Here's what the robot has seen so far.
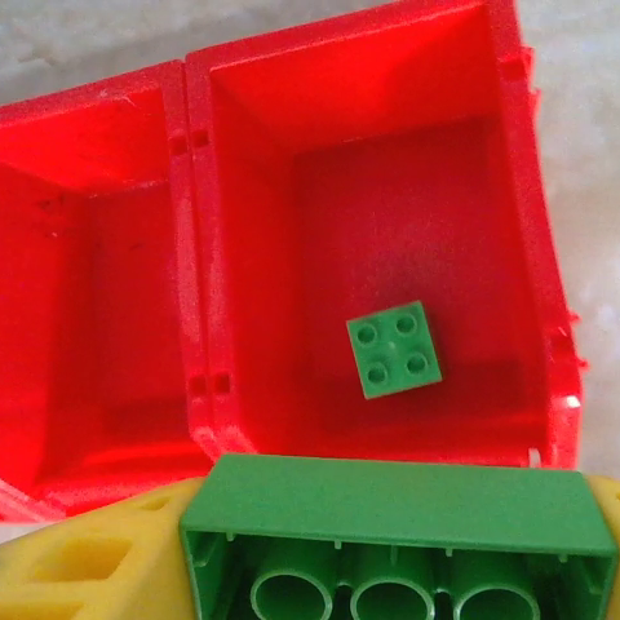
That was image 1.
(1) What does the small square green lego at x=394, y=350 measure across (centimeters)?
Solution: 3.1 centimeters
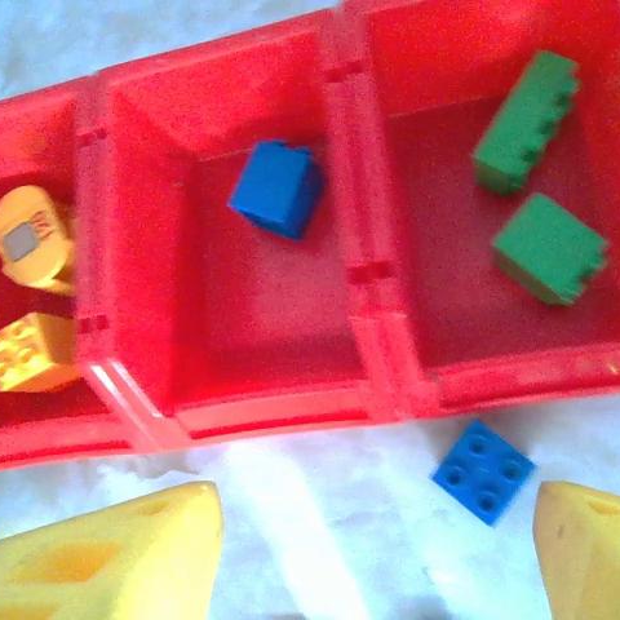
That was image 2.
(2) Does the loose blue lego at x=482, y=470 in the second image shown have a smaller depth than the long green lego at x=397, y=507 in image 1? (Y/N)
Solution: N
